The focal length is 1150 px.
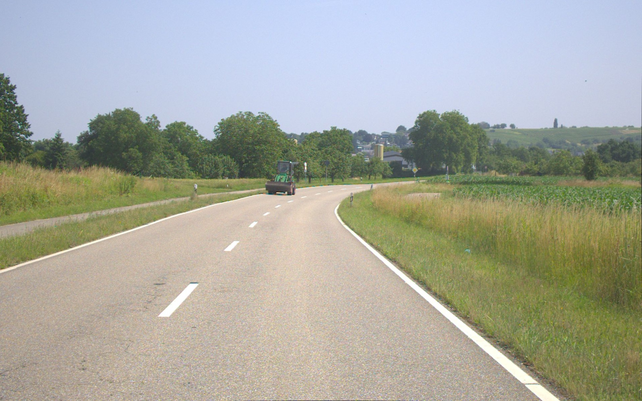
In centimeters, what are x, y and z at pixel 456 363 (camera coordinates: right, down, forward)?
(117, 140, 969)

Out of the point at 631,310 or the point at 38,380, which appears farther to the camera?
the point at 631,310

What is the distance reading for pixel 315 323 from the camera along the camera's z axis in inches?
482

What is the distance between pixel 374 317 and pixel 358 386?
4451 mm

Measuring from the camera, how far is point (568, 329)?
10982mm

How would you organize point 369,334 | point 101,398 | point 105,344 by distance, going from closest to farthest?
point 101,398 < point 105,344 < point 369,334

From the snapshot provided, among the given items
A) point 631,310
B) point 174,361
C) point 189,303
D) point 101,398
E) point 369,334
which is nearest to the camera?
point 101,398

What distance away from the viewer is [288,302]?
1434 centimetres

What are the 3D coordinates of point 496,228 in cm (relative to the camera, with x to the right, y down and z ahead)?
(364, 64, 2346)

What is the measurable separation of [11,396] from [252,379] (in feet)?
6.00

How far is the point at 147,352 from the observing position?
10.0 m

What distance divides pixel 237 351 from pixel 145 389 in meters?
1.81

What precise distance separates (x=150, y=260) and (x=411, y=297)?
7067 millimetres

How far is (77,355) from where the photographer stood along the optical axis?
9820mm

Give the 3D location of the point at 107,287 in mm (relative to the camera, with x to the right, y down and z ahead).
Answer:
(-2912, 1246, 15784)

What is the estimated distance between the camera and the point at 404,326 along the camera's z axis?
12.2 metres

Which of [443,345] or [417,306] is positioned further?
[417,306]

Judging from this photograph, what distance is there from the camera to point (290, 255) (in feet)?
76.2

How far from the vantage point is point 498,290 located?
585 inches

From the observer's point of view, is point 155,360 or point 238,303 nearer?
point 155,360

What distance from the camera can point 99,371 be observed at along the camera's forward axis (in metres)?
9.01

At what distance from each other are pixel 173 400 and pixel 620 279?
7.93 metres

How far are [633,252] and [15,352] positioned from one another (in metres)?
7.72
